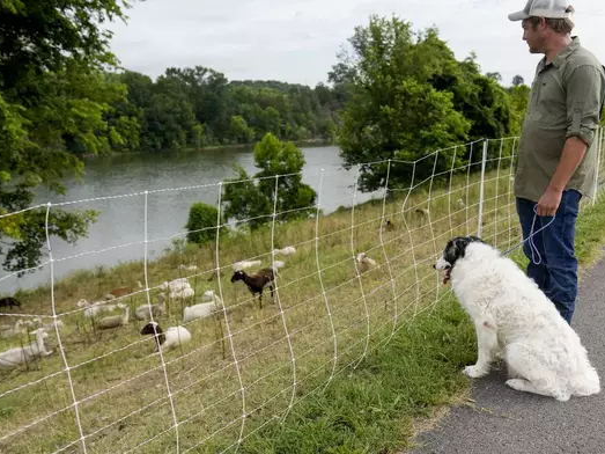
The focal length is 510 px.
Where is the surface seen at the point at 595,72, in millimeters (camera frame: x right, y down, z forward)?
(1775, -937, 3112)

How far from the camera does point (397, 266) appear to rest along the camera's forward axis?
699cm

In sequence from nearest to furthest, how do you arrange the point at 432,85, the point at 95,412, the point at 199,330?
1. the point at 95,412
2. the point at 199,330
3. the point at 432,85

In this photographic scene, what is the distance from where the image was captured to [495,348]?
3.46 metres

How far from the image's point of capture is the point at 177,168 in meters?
46.1

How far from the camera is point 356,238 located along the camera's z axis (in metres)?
9.83

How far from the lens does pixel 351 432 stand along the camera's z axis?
2.92 meters

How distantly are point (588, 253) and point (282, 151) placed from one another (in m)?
27.6

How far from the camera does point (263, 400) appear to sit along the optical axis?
3.37 metres

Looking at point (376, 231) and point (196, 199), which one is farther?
point (196, 199)

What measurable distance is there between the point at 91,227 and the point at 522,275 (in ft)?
77.0

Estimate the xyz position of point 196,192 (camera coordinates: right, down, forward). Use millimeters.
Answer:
(-6782, -2173, 32524)

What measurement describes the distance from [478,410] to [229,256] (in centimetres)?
903

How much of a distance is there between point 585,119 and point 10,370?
6.18 metres

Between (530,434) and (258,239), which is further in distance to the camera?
(258,239)

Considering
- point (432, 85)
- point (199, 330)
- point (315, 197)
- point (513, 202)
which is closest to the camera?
point (199, 330)

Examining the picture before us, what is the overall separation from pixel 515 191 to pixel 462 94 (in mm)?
23711

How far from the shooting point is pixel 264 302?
6829 mm

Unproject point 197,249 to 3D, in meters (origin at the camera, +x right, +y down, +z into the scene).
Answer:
(-3.18, 0.68, 15.44)

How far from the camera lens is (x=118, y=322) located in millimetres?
7227

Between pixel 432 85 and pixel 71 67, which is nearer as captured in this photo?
pixel 71 67

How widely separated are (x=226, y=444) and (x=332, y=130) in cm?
2763

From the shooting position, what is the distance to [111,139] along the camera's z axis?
14.3 m
